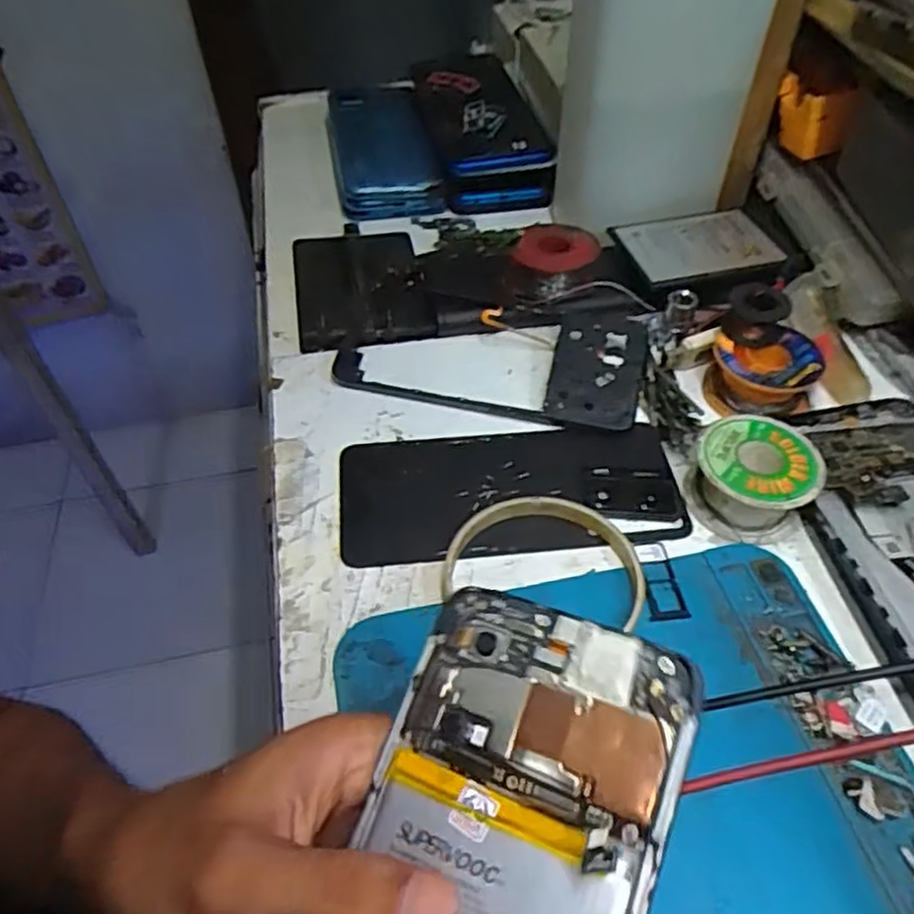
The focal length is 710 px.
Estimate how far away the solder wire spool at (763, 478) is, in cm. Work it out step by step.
Edges: (683, 480), (826, 480)
Actual span ≈ 6.6 cm
Span in the image = 826 - 683 = 143 px
Distance = focal length * actual span / span in the image = 710 * 6.6 / 143 = 32.8 cm
